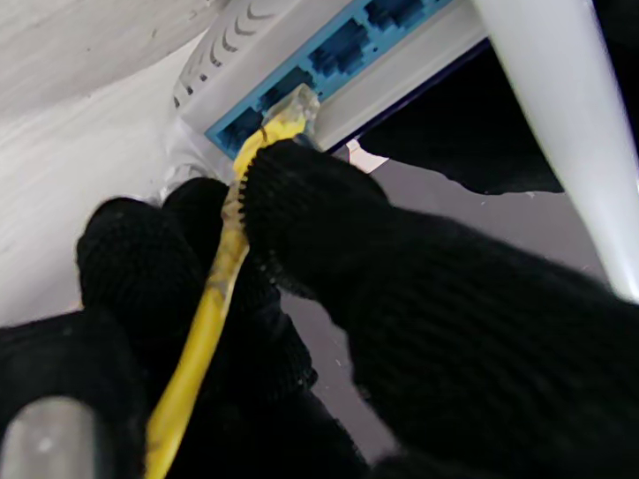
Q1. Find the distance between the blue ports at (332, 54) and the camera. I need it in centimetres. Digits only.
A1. 13.0

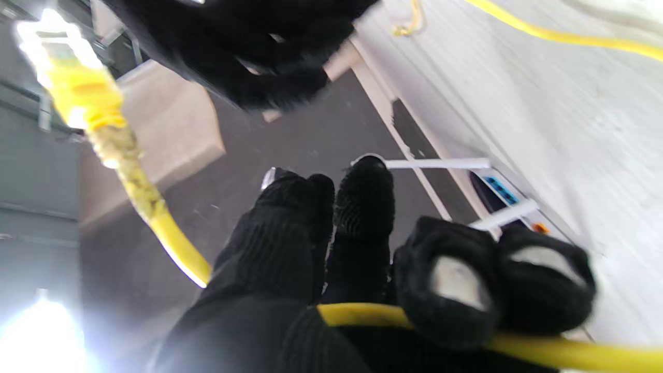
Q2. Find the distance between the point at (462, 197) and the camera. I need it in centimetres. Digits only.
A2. 58.0

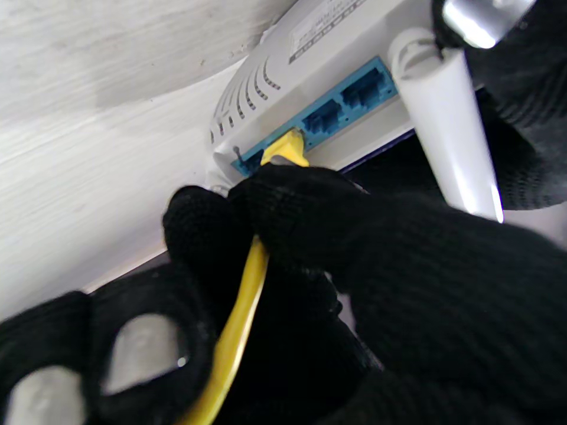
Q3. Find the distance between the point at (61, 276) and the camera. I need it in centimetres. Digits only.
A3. 34.9

